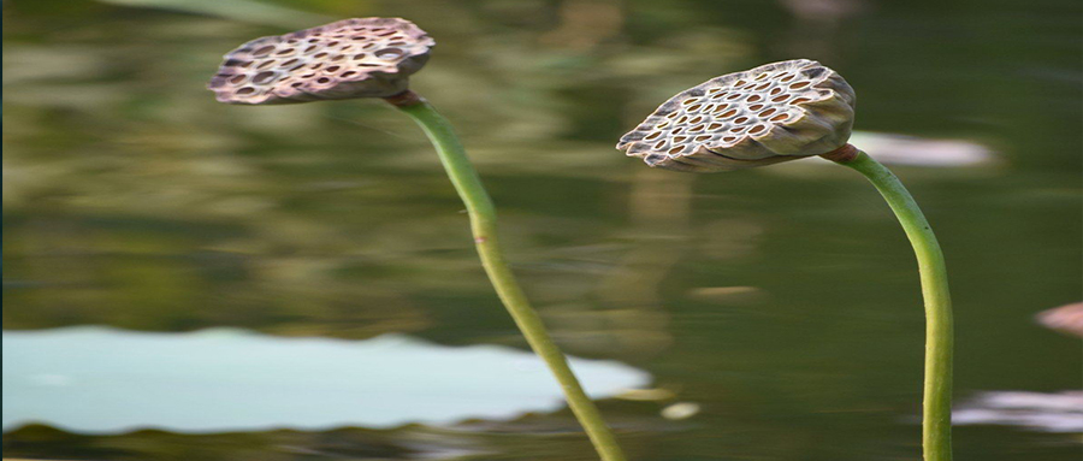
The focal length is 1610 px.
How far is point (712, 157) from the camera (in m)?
0.70
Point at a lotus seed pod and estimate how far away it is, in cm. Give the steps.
Position in the image: (749, 119)
Edge pixels: (619, 146), (852, 98)
Apparent size = sqrt((852 - 619)^2 + (146 - 98)^2) = 238 px
Physical size: about 10.5 cm
Depth = focal length * physical size / apparent size = 1610 * 10.5 / 238 = 71.0 cm
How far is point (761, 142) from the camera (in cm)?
68.5
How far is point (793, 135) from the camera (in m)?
0.69
